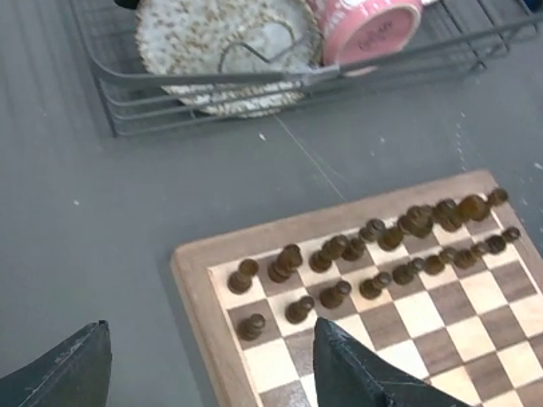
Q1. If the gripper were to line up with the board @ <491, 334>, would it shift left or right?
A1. Right

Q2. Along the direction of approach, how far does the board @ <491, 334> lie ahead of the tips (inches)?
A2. ~5.2 inches

